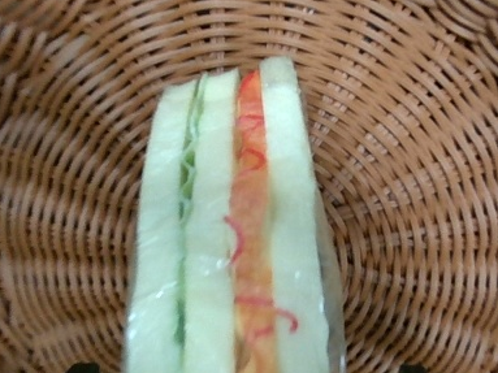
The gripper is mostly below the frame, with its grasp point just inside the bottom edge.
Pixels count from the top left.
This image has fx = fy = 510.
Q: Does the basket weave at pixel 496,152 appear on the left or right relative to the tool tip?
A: right
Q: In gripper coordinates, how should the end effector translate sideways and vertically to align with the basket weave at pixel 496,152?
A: right 3.5 inches, then up 2.7 inches
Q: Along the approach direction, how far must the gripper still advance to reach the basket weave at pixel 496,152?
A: around 1.3 inches
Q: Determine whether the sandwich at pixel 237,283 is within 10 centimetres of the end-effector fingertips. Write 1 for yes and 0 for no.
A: 1
